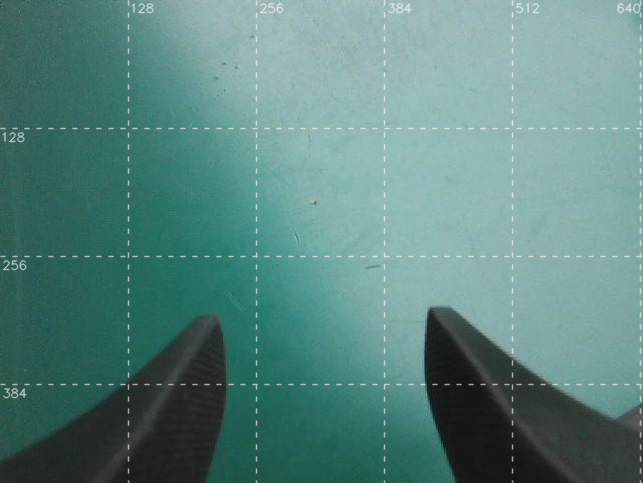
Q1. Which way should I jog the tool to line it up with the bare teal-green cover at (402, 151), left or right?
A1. Right

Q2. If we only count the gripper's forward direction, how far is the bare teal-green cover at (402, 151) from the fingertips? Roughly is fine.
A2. ~215 mm

